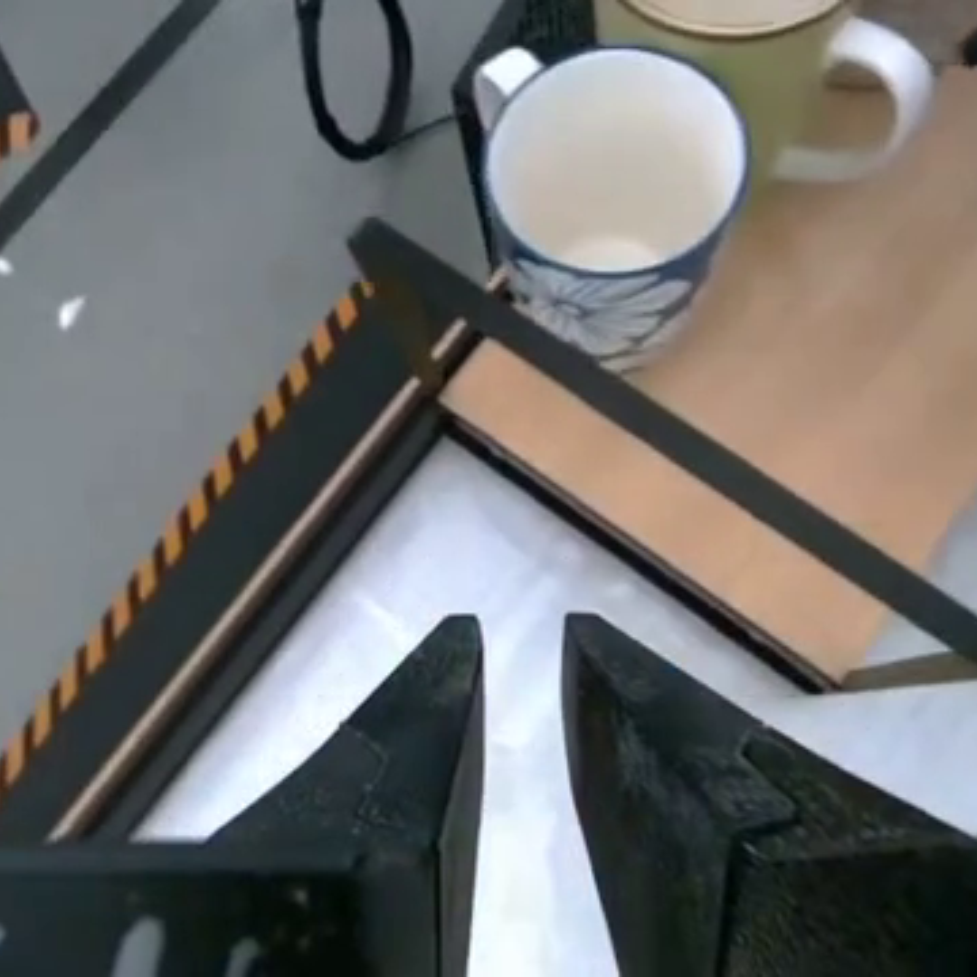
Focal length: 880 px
**Question:** Panning a tight window horizontally from the cream mug located at x=769, y=44 toward the blue-flowered mug located at x=620, y=137: is that a pan to the right or left?
A) left
B) right
**Answer:** A

**Question:** The cream mug located at x=769, y=44 lands on which side, right or left, if the image is flipped top-to-bottom?
A) left
B) right
**Answer:** B

